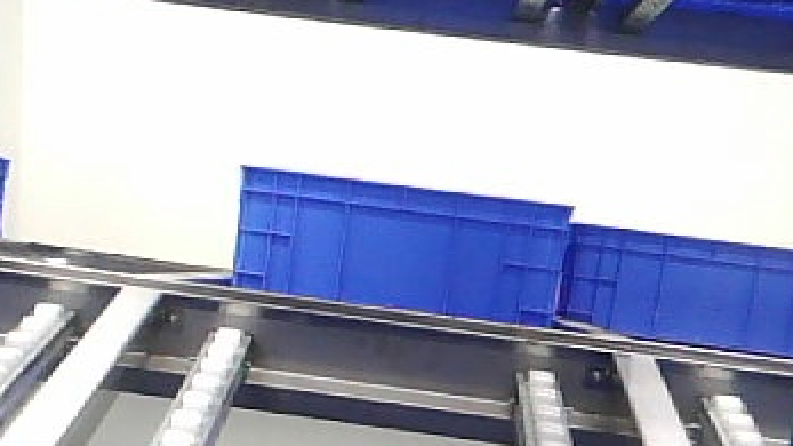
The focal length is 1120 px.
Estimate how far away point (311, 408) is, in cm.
110.8
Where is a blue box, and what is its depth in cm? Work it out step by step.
Pixel: (350, 241)
Endpoints: (238, 227), (560, 267)
Apparent size = sqrt((560 - 238)**2 + (267 - 227)**2) = 324 px
True size ~ 42.4 cm
Distance from the camera = focal length * true size / apparent size = 1120 * 42.4 / 324 = 146.6 cm
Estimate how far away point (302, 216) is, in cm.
147.1
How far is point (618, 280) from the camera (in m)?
1.807
